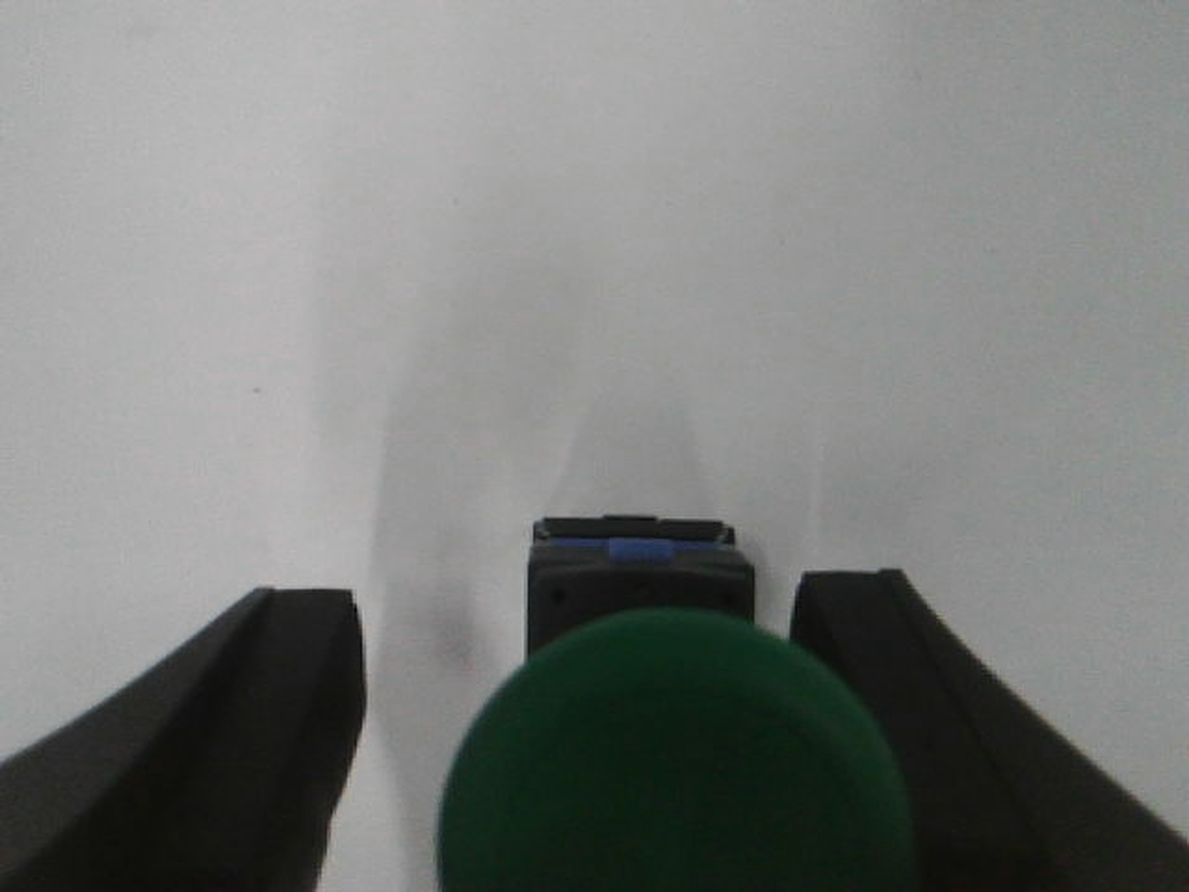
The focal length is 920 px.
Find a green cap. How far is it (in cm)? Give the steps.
Position in the image: (671, 747)
Edges: (461, 749), (888, 749)
Size in pixels = 888 − 461 = 427 px
Physical size ≈ 3.6 cm
Distance from the camera = focal length × physical size / size in pixels = 920 × 3.6 / 427 = 7.8 cm
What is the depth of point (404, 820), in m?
0.156
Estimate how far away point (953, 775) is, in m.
0.078
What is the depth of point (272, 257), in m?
0.156
